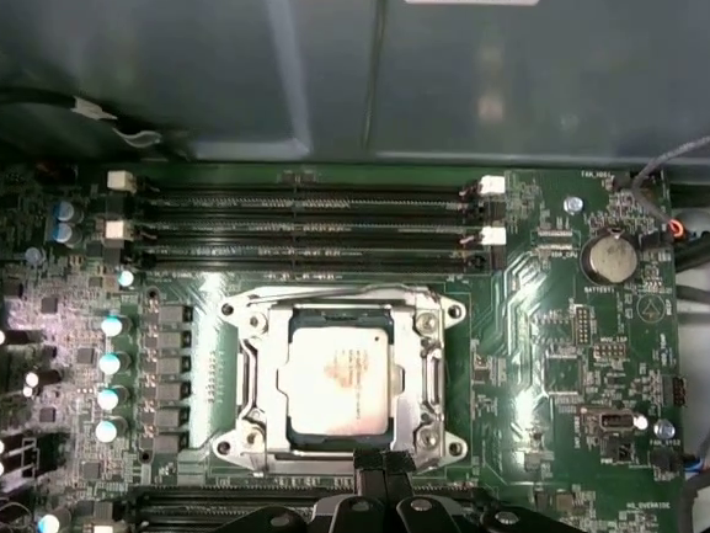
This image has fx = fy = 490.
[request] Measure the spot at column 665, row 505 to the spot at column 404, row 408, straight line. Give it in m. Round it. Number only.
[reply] 0.12
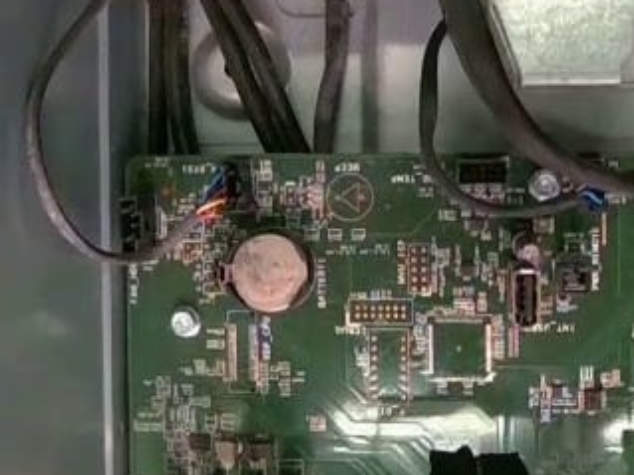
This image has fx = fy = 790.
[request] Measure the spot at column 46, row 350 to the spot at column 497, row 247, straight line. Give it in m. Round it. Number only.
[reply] 0.11
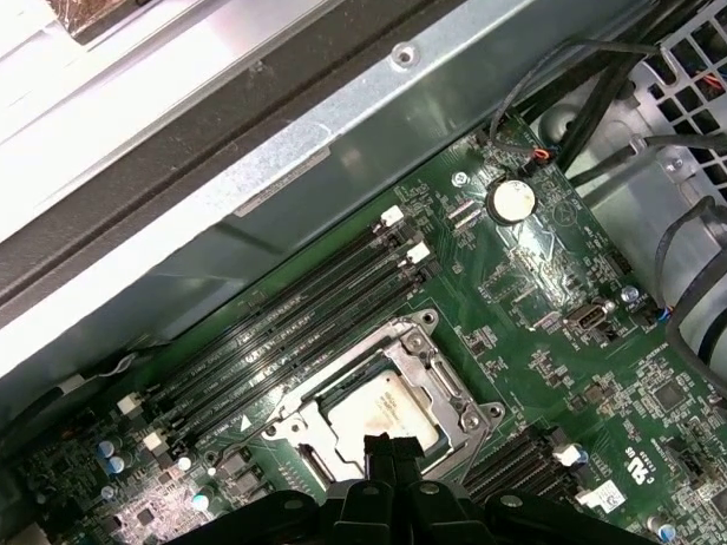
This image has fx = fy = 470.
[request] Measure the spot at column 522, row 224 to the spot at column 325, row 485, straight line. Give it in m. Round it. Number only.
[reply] 0.16
